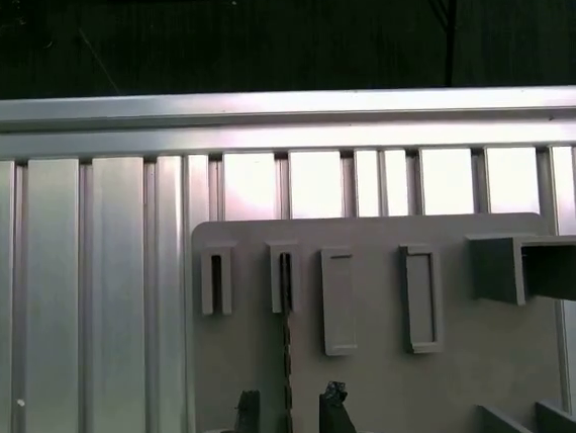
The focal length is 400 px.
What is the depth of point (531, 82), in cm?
108.1
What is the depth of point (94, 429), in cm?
23.1
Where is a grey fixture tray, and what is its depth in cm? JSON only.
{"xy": [419, 311], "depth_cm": 22.1}
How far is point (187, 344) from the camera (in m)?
0.233
